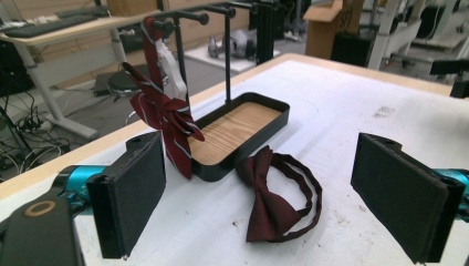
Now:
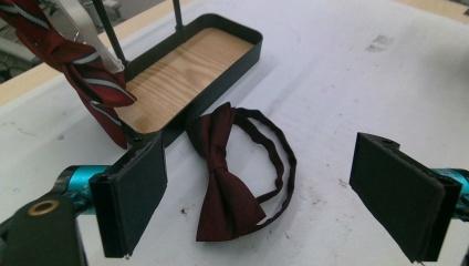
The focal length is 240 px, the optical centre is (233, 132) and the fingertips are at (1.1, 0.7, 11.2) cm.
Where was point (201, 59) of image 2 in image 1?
[244, 122]
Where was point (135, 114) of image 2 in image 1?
[197, 156]
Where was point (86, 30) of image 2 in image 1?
[183, 94]
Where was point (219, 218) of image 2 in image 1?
[265, 222]
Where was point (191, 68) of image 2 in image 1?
[237, 127]
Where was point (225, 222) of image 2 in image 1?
[269, 225]
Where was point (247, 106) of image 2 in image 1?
[281, 152]
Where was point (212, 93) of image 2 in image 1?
[253, 144]
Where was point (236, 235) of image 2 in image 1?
[277, 234]
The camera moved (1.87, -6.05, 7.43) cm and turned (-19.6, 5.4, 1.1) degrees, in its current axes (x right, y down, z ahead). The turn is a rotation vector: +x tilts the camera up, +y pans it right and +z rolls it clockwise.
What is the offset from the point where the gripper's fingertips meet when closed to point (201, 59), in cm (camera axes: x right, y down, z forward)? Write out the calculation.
Match in image 1: (244, 122)
Lens distortion: small
Without the rotation = (244, 122) rotated by (19.6, -5.4, -1.1) degrees = (220, 35)
Shift in y = 35 - 59 = -24 px
Pixels from centre = 35 - 132 = -97 px
Depth = (focal length * move down - pixels from centre * move ahead) / shift = (240 * (-6.05) - (-97) * 7.43) / (-24) = (-1452 - (-720.71)) / (-24) = -731.29 / (-24) = 30.5 cm
Right of the camera = (x - centre x) * depth / focal length = (201 - 233) * 30.5 / 240 = -4.1 cm
Down from the camera = (y - centre y) * depth / focal length = (59 - 132) * 30.5 / 240 = -9.3 cm
Offset = (right, down, depth) - fingertips = (-4.1, -9.3, 30.5) - (1.1, 0.7, 11.2) = (-5.2, -10.0, 19.3) cm
Between the fingers? no
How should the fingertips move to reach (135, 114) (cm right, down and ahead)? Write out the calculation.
Match in image 1: (197, 156)
Lens distortion: small
Without the rotation = (197, 156) rotated by (19.6, -5.4, -1.1) degrees = (172, 73)
Shift in y = 73 - 114 = -41 px
Pixels from centre = 73 - 132 = -59 px
Depth = (focal length * move down - pixels from centre * move ahead) / shift = (240 * (-6.05) - (-59) * 7.43) / (-41) = (-1452 - (-438.37)) / (-41) = -1013.63 / (-41) = 24.7 cm
Right of the camera = (x - centre x) * depth / focal length = (135 - 233) * 24.7 / 240 = -10.1 cm
Down from the camera = (y - centre y) * depth / focal length = (114 - 132) * 24.7 / 240 = -1.9 cm
Offset = (right, down, depth) - fingertips = (-10.1, -1.9, 24.7) - (1.1, 0.7, 11.2) = (-11.2, -2.6, 13.5) cm
Between the fingers? no
